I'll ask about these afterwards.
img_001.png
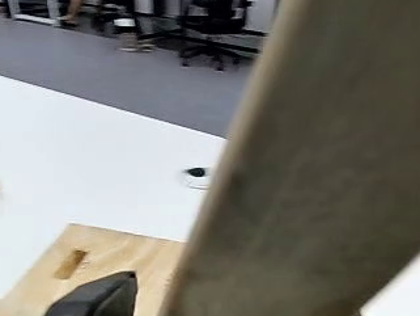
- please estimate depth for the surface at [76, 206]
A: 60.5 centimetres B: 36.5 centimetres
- B
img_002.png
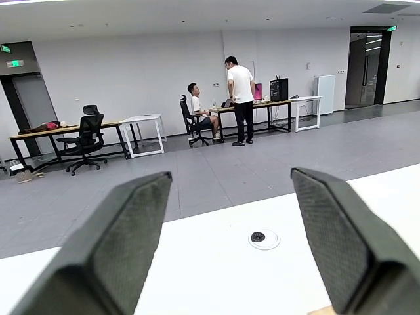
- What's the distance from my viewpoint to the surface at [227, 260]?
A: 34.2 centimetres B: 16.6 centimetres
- A
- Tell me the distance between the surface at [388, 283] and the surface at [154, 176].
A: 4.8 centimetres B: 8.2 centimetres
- B
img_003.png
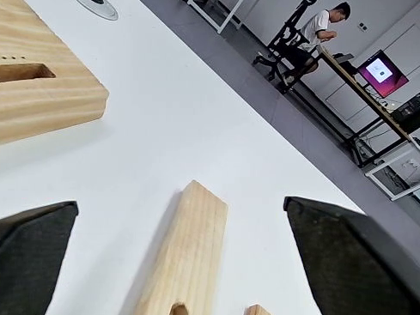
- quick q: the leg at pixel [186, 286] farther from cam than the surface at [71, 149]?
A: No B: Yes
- A
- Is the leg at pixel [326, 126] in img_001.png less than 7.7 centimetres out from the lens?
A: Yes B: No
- A
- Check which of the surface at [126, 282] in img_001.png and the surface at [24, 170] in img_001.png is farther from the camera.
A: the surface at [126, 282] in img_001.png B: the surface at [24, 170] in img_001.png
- B
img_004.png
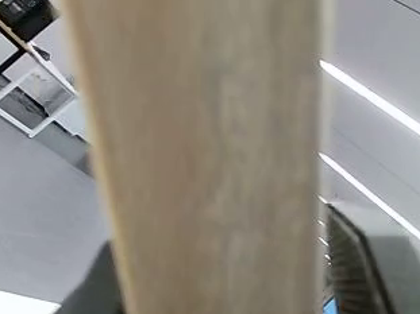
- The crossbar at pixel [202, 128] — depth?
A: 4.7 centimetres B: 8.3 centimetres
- A
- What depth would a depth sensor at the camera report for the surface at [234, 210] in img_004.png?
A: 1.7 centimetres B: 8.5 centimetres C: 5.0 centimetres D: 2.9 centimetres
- C
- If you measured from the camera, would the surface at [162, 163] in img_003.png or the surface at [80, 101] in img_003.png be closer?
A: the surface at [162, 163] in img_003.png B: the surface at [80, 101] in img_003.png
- B
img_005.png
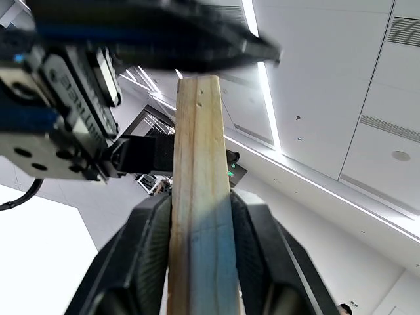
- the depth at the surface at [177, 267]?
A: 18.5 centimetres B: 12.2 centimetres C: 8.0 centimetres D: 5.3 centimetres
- C
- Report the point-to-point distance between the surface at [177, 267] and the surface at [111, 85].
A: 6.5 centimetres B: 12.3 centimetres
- B
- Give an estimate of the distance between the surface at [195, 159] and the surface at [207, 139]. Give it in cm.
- 1.4 centimetres
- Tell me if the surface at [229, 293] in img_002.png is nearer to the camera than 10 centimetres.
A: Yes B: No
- B
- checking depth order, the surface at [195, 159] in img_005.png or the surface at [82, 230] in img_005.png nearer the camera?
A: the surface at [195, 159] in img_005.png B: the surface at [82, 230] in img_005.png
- A
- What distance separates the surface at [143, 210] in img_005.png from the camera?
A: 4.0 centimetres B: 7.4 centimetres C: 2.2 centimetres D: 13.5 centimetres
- B
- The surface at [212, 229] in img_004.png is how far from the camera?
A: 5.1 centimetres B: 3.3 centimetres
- A
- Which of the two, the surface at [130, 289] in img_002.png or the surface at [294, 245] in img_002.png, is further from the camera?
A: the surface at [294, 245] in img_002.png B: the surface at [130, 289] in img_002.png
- A
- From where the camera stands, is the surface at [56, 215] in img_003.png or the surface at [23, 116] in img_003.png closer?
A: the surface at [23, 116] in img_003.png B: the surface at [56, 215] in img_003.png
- B
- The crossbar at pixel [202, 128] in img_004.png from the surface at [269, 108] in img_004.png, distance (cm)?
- 0.8 centimetres
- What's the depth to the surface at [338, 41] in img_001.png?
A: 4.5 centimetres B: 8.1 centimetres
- A
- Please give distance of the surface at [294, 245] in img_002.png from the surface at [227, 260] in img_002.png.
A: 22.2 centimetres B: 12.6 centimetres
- B
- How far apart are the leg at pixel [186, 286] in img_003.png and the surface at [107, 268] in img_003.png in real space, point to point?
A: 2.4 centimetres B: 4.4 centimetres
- B
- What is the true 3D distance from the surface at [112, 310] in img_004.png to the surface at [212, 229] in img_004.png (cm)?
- 2.3 centimetres
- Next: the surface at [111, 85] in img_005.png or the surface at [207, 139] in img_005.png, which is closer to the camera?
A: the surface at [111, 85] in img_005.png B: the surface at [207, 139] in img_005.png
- B
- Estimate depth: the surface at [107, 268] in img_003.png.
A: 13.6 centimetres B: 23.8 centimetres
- A
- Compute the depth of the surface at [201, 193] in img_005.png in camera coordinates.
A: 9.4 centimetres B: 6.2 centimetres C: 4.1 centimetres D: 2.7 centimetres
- A
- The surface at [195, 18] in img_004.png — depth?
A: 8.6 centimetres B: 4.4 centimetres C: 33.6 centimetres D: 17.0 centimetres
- B
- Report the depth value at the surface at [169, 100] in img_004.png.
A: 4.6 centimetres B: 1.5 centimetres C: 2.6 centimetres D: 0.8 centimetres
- A
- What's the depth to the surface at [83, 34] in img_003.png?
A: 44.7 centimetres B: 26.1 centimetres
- B
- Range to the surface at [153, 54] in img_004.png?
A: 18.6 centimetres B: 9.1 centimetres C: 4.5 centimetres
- C
